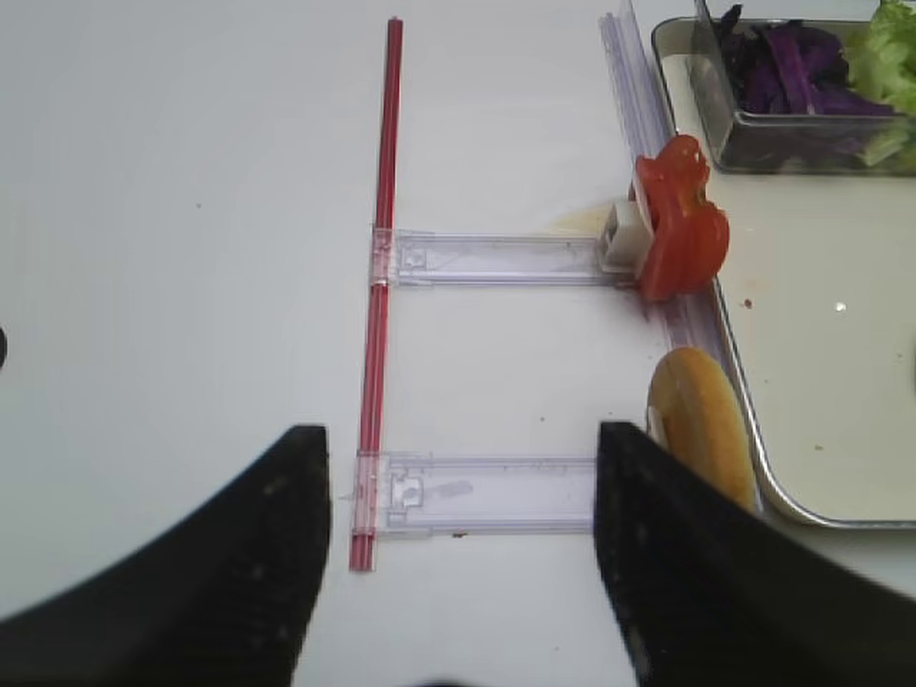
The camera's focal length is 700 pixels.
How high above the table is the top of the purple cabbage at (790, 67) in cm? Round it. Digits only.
4
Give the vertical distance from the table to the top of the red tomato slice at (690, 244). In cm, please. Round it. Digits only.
6
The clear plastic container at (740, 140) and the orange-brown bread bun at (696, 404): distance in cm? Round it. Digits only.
23
